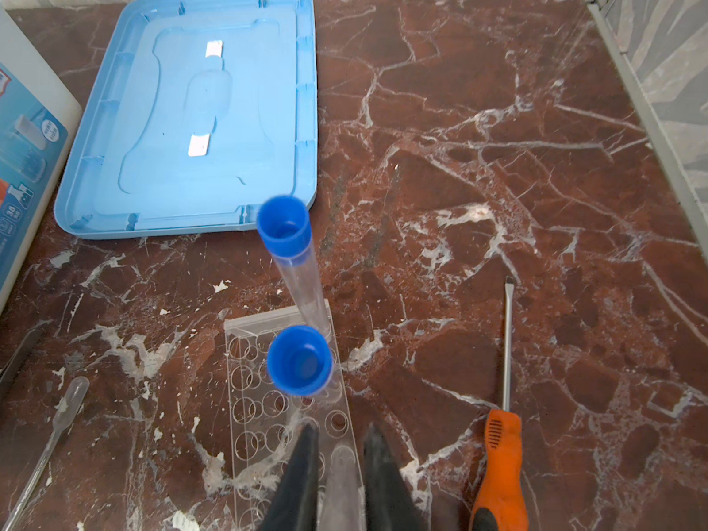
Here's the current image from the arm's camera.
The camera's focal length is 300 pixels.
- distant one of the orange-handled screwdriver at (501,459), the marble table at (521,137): marble table
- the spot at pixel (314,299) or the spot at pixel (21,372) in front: spot at pixel (314,299)
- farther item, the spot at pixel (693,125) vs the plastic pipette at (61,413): spot at pixel (693,125)
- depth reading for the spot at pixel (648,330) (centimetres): 24.2
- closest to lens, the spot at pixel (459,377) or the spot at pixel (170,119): spot at pixel (459,377)
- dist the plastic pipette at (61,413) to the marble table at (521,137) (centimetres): 46.1
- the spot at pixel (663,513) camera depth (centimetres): 20.0
